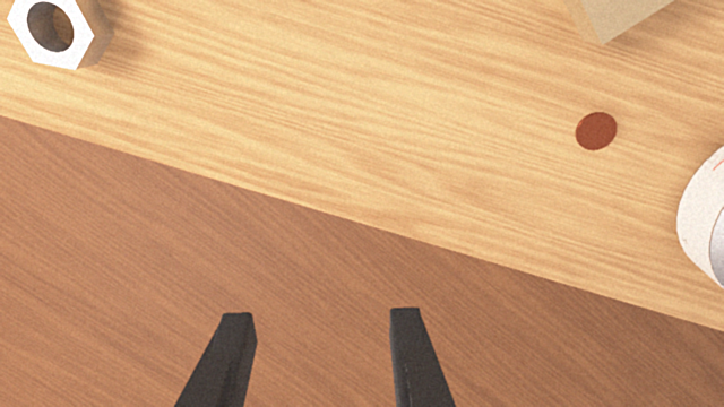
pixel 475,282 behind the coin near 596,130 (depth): 4.1 cm.
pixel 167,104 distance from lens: 22.3 cm.
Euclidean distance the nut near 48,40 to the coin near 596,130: 25.4 cm.
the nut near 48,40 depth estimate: 20.6 cm.
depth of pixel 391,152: 22.6 cm.
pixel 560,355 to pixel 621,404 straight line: 5.7 cm.
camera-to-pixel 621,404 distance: 28.4 cm.
